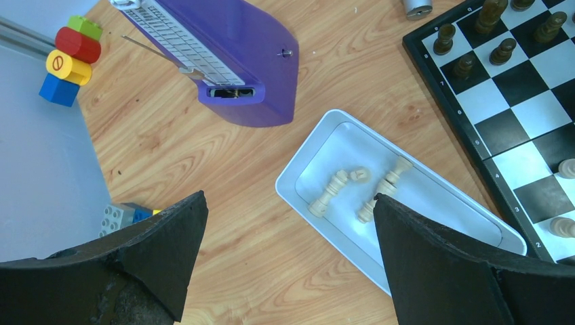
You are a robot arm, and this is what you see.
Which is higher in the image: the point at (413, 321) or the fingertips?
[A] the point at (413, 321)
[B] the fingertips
B
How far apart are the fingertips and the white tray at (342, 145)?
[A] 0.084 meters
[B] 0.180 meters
B
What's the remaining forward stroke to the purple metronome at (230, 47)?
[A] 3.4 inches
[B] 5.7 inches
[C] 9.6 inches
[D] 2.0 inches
B
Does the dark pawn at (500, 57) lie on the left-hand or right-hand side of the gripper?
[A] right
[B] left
A
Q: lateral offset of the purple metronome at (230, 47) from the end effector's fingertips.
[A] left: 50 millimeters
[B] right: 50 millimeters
A
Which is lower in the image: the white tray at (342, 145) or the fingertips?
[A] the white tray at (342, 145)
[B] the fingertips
B
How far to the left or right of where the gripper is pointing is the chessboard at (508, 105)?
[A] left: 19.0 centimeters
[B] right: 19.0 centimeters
B
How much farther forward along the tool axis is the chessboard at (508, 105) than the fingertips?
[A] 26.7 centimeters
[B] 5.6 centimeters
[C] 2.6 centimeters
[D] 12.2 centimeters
D
